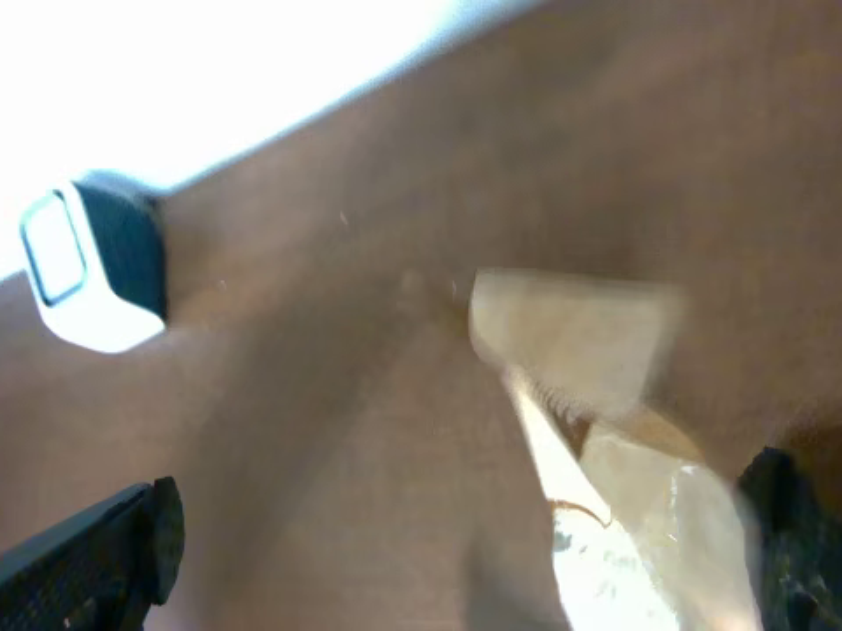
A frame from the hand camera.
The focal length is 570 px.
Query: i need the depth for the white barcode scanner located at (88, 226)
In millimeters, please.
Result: 441
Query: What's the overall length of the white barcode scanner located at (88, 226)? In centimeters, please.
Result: 14.8
